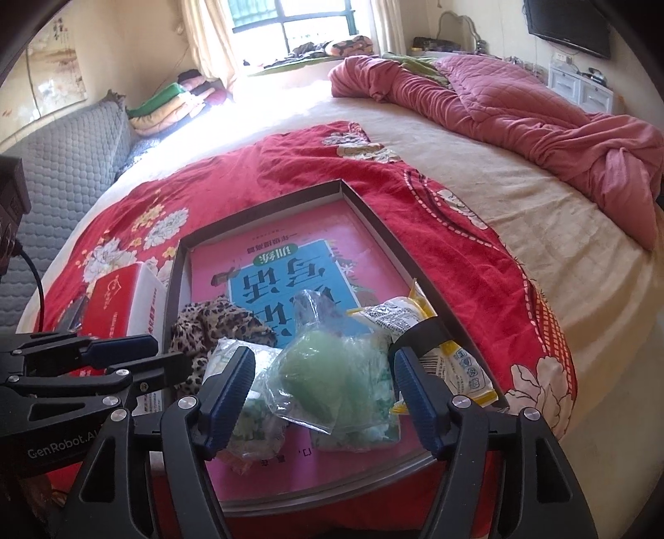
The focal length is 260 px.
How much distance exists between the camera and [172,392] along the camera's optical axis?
0.169 m

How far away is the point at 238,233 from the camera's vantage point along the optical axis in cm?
30.8

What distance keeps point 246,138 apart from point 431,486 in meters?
0.845

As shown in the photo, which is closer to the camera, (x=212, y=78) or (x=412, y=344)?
(x=412, y=344)

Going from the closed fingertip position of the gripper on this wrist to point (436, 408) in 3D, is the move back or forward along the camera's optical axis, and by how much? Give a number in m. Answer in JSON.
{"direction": "back", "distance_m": 0.058}

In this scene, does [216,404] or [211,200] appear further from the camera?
[211,200]

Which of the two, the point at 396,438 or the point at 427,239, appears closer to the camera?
the point at 396,438

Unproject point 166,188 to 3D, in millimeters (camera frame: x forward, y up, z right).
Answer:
(498, 229, -388)

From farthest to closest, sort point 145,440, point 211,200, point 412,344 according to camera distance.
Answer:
point 211,200, point 412,344, point 145,440

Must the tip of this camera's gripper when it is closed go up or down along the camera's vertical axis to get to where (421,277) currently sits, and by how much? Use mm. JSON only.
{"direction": "up", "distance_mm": 42}

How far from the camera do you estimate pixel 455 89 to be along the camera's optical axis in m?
0.510

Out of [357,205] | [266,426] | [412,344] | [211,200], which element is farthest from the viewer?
[211,200]

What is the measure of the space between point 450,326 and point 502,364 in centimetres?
5.6

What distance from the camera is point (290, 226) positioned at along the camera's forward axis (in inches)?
11.97

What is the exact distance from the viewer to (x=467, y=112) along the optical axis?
43.3cm

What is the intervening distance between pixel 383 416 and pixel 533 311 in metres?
0.162

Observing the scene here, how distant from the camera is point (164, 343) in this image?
189 mm

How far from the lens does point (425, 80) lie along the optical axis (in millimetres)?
565

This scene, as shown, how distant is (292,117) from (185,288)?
747 mm

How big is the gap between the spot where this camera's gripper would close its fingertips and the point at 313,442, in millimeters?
58

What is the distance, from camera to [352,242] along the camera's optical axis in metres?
0.269

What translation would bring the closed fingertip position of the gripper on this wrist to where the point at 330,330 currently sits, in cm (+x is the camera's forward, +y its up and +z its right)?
(0.1, 1.3, 0.0)

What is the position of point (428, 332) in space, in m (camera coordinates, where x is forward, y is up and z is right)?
(0.144, -0.029, 0.060)

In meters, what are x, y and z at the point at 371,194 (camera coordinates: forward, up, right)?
(0.324, 0.120, 0.059)

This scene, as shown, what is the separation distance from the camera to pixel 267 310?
0.230 meters

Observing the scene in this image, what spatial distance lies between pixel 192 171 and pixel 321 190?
428mm

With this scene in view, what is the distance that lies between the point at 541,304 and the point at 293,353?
0.213 meters
